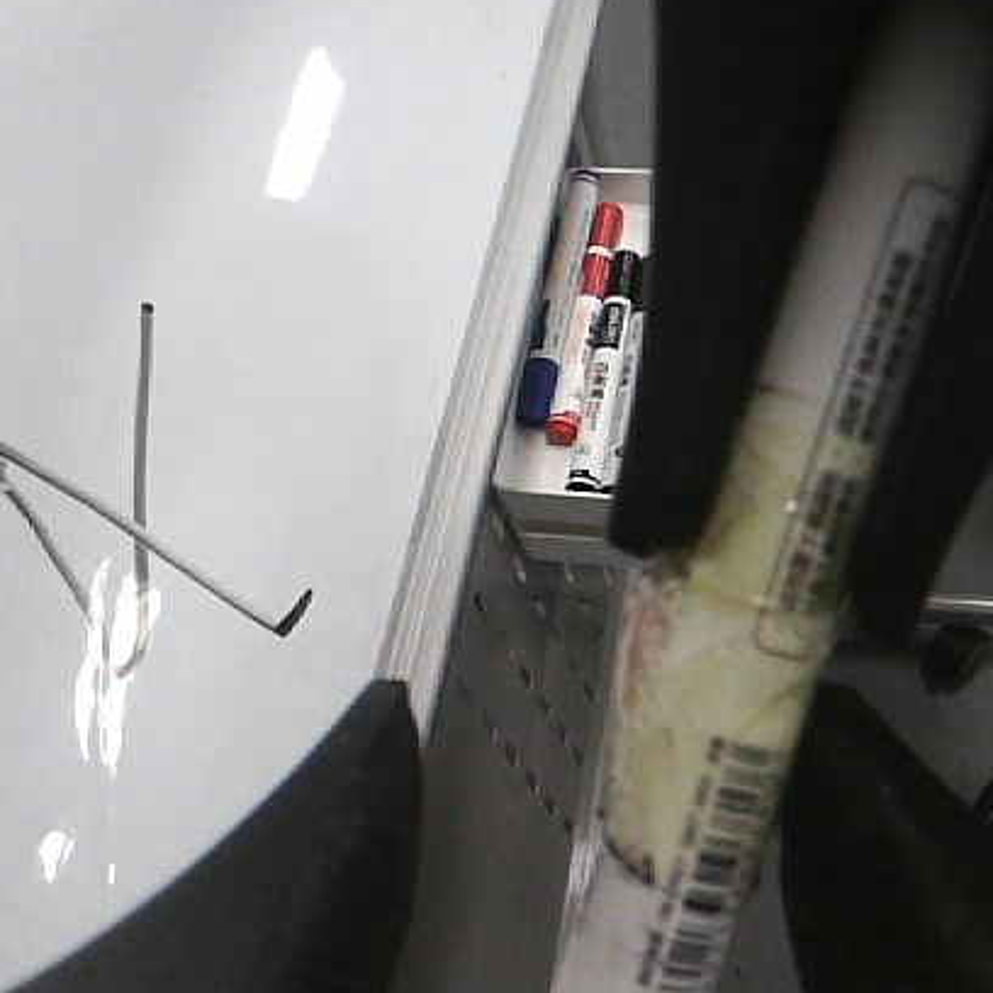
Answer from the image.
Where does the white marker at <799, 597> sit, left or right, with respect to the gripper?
I'd say right.
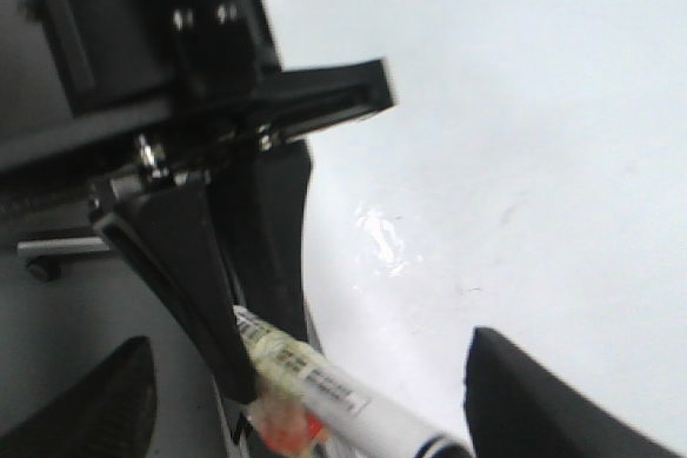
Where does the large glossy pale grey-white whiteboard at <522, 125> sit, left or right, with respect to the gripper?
I'd say right.
